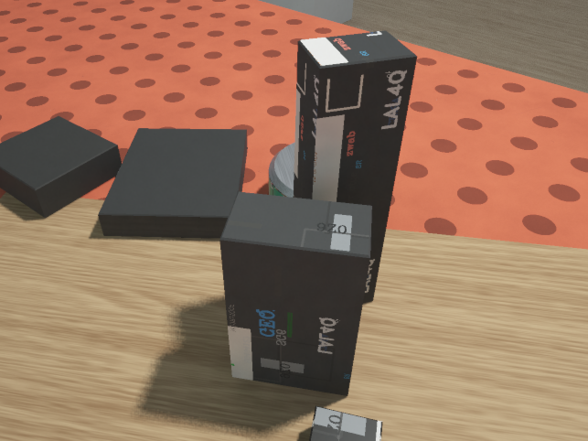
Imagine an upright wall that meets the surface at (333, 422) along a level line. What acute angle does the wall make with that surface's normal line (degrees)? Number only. 0
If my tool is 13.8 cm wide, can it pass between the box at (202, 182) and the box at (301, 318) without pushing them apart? No
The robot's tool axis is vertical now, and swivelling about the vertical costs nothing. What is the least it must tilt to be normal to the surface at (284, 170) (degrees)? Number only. 0
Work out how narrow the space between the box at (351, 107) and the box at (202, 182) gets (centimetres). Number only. 5.2
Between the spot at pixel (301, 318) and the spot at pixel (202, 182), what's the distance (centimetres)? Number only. 16.7
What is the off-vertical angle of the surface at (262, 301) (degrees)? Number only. 0
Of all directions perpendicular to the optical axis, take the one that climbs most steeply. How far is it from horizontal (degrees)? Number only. 49
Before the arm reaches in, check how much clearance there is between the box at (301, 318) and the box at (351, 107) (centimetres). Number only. 1.4
